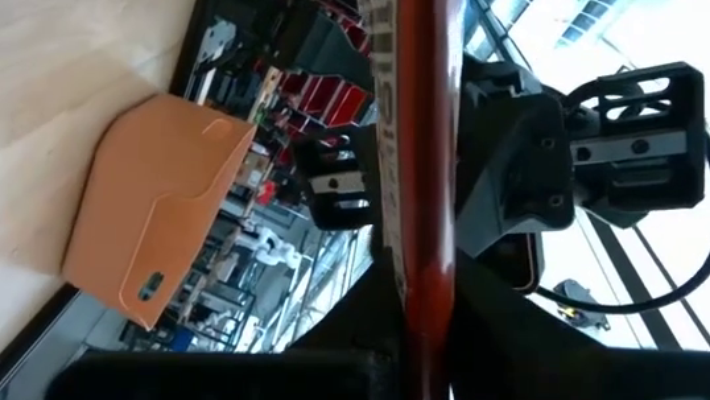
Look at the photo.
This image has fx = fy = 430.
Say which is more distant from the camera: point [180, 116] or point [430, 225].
point [180, 116]
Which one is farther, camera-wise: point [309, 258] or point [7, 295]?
point [309, 258]
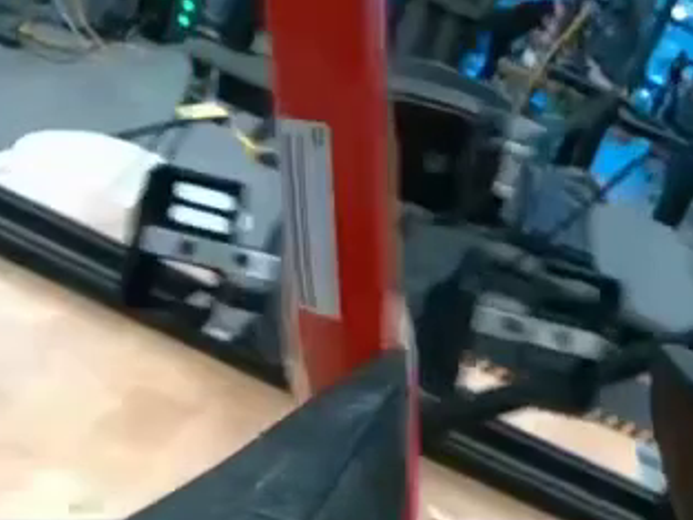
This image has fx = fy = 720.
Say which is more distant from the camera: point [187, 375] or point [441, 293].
point [187, 375]
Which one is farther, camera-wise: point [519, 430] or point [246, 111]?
point [246, 111]
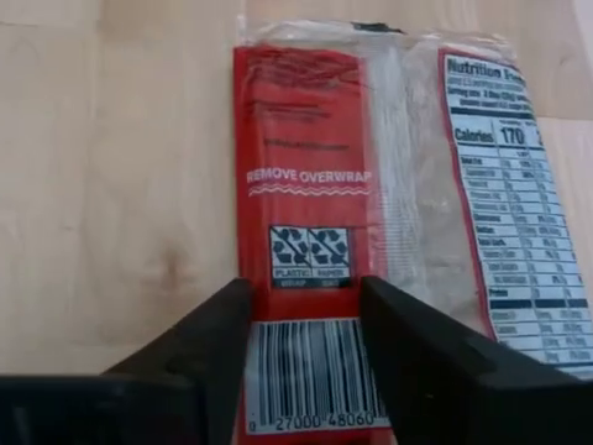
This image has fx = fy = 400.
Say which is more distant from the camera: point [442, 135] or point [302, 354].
point [442, 135]
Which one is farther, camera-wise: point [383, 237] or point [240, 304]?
point [383, 237]
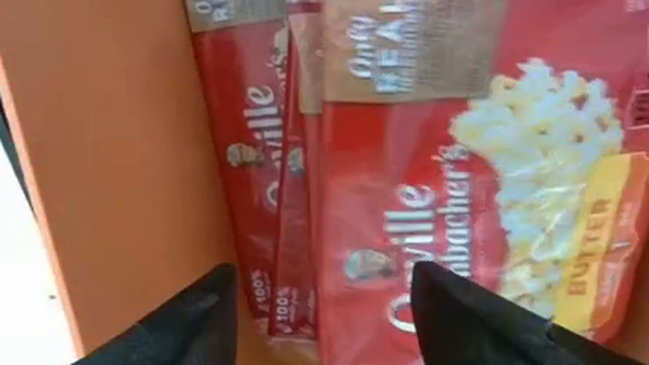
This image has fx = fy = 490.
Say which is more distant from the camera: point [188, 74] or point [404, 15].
point [188, 74]
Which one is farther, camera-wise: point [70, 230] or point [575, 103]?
point [575, 103]
